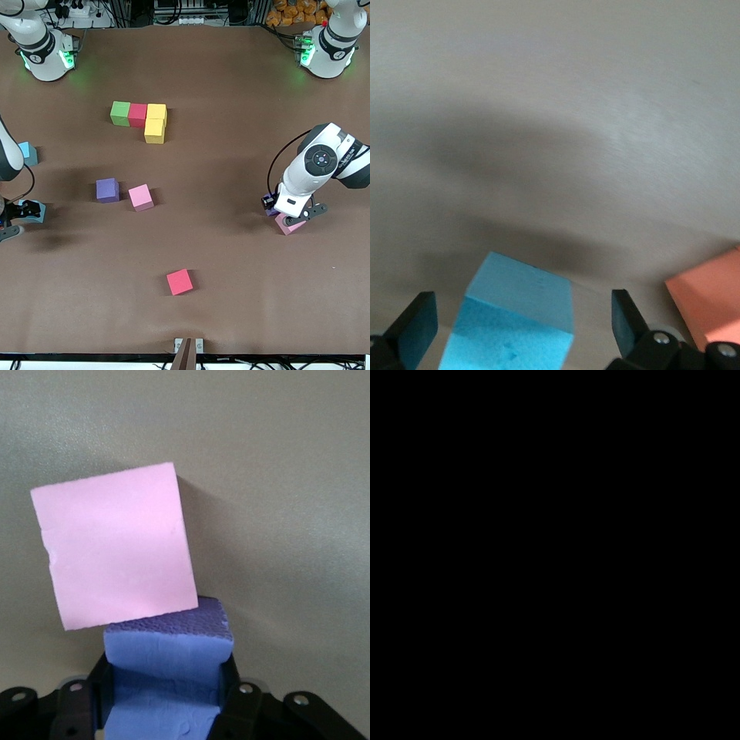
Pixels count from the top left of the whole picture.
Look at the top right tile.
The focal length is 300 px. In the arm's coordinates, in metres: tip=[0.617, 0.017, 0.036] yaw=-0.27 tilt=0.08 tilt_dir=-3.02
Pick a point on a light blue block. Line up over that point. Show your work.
Light blue block: pixel (516, 320)
Where the gripper would land: (524, 294)
Offset right in the image ≈ -0.002 m
Offset up in the image ≈ -0.001 m
Image right, in the arm's axes = (cos(yaw), sin(yaw)) = (cos(-0.27), sin(-0.27)) = (0.964, -0.267)
Image up, in the arm's axes = (-sin(yaw), cos(yaw)) = (0.267, 0.964)
Move = offset right × image right + offset up × image up = -0.002 × (0.964, -0.267) + (-0.001) × (0.267, 0.964) = (-0.002, 0.000) m
New position = tip + move = (0.617, 0.017) + (-0.002, 0.000) = (0.615, 0.017) m
Distance to move = √((-0.002)² + 0.000²) = 0.002 m
Lined up before the move (within 0.02 m)? 0.002 < 0.02, so yes
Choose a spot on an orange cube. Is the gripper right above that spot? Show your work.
Orange cube: pixel (736, 297)
Where the gripper would land: (524, 294)
Offset right in the image ≈ 0.113 m
Offset up in the image ≈ 0.000 m
Image right, in the arm's axes = (cos(yaw), sin(yaw)) = (cos(-0.27), sin(-0.27)) = (0.964, -0.267)
Image up, in the arm's axes = (-sin(yaw), cos(yaw)) = (0.267, 0.964)
Move = offset right × image right + offset up × image up = 0.113 × (0.964, -0.267) + 0.000 × (0.267, 0.964) = (0.109, -0.030) m
New position = tip + move = (0.617, 0.017) + (0.109, -0.030) = (0.726, -0.013) m
Distance to move = √(0.109² + (-0.030)²) = 0.113 m
Lined up (within 0.02 m)? 0.113 ≥ 0.02, so no
